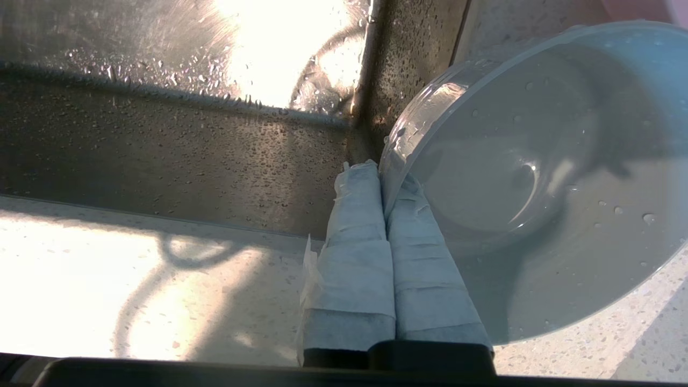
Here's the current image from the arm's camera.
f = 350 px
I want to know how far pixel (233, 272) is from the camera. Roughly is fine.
Looks like 19 cm.
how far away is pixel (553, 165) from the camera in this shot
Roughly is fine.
18 cm, roughly.
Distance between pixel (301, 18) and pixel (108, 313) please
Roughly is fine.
My estimate is 30 cm.
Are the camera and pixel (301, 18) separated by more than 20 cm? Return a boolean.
True
